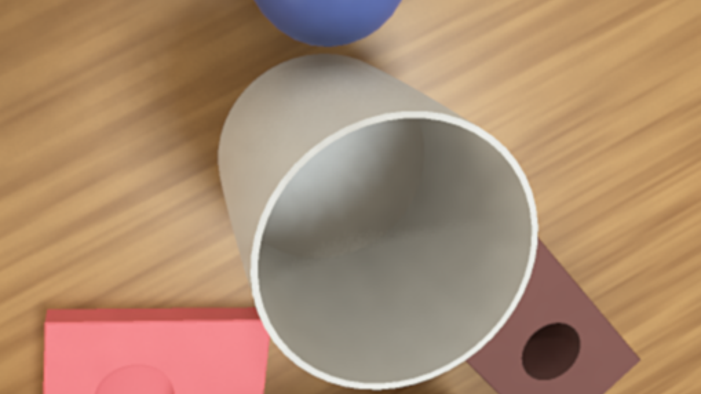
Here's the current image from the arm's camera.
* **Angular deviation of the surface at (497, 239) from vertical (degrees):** 1
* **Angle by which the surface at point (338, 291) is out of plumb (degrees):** 2
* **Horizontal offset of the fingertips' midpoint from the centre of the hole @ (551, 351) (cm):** 11
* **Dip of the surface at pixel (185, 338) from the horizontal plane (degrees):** 0
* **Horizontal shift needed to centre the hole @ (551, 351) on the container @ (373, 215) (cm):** 10
